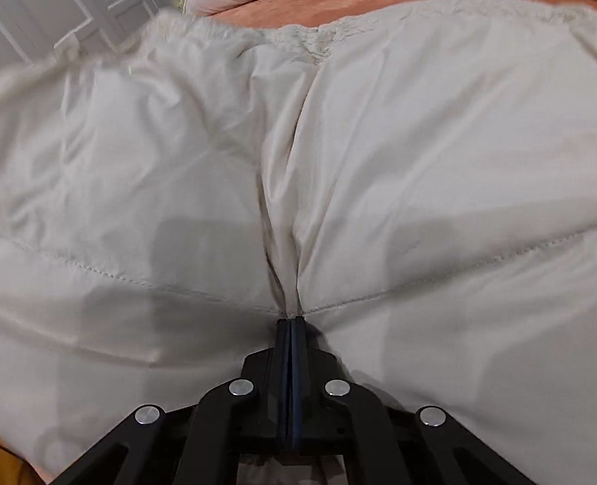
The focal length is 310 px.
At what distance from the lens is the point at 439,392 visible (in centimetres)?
8.0

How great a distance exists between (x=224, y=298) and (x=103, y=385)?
0.207 ft

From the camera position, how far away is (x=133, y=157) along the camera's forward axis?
0.449 feet

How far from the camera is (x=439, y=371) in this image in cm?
8.2

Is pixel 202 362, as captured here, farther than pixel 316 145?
No

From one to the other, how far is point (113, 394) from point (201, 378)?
37mm

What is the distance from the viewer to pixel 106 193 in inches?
4.93

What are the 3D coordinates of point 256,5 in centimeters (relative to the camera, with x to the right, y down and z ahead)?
(-10.8, -63.3, 62.1)

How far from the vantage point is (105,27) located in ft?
3.110

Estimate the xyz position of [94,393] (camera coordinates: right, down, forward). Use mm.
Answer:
(-80, 59, 89)

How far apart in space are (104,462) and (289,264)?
0.101 meters

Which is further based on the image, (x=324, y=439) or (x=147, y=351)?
(x=147, y=351)

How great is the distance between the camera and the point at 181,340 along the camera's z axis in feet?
0.349

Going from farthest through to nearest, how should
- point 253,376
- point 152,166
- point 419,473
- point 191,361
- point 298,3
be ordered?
point 298,3
point 152,166
point 191,361
point 253,376
point 419,473

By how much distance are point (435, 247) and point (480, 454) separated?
6.4 cm

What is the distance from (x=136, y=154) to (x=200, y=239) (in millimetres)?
65

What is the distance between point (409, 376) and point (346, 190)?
0.075 meters

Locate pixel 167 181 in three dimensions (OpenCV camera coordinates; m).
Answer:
(-0.061, -0.029, 0.131)

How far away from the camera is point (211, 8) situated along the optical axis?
2.330 ft

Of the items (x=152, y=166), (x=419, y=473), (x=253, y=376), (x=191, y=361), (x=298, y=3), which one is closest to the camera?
(x=419, y=473)

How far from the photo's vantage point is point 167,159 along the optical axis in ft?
0.449

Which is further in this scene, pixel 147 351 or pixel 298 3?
pixel 298 3

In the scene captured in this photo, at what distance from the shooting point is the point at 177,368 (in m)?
0.103
